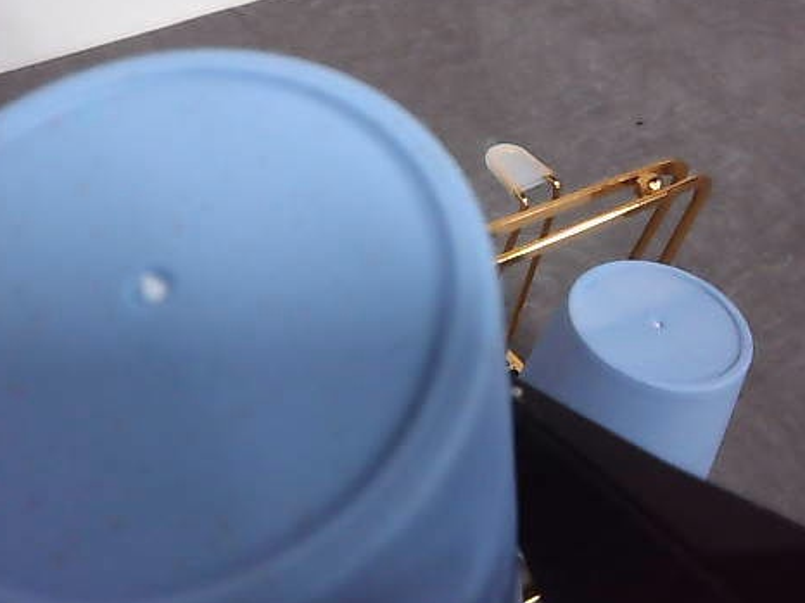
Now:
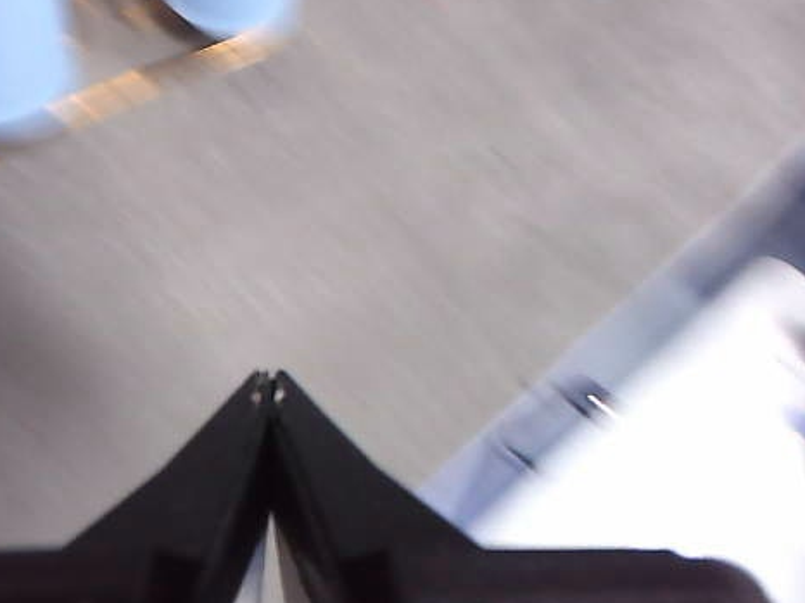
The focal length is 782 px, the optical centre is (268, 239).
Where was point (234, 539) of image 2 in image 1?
on the gripper
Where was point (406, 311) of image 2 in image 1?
out of view
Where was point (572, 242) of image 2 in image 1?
out of view
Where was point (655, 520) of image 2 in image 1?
out of view
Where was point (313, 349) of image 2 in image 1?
out of view
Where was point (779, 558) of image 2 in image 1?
out of view
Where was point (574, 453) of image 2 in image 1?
out of view
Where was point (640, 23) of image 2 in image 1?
out of view
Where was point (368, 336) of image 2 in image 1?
out of view
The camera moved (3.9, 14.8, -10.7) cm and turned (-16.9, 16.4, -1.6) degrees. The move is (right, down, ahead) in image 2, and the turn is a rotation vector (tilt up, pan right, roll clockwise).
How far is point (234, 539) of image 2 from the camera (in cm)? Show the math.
Match in image 1: it moves with the camera, so can't triangulate
Depth by eye ≈ 9.3 cm
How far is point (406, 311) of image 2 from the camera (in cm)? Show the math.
Match in image 1: out of view, so can't triangulate
Depth by eye ≈ 45.0 cm
